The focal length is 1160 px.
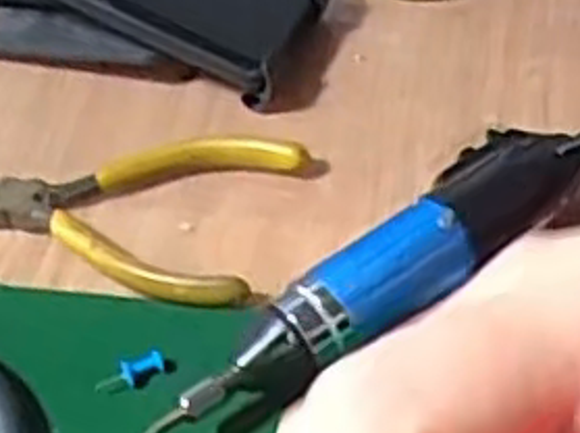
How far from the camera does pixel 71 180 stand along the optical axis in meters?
0.442

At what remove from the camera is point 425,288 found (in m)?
0.357

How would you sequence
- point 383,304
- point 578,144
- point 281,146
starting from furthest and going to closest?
point 281,146 → point 578,144 → point 383,304

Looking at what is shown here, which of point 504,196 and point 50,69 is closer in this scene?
point 504,196

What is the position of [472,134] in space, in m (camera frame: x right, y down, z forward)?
(0.070, -0.032, 0.445)

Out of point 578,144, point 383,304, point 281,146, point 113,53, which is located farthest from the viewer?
point 113,53

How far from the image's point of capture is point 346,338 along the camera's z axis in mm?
351

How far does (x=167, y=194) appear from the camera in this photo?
17.28 inches

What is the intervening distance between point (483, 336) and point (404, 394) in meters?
0.012

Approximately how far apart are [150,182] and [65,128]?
0.055 m

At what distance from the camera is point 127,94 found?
487mm

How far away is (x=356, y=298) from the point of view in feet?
1.154

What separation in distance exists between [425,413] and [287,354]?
21.9cm

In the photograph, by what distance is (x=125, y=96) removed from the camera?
0.487 metres

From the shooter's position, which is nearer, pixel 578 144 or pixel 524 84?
pixel 578 144

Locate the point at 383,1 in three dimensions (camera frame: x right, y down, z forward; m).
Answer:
(0.041, -0.093, 0.506)

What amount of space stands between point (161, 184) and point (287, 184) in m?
0.048

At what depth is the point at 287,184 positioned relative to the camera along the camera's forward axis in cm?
43.6

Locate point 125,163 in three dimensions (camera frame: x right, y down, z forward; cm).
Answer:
(-6.0, -1.9, 43.5)

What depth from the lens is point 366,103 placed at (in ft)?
1.508

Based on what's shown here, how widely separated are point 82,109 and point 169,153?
0.066m

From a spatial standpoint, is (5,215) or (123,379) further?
(5,215)

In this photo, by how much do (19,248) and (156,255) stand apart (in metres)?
0.051
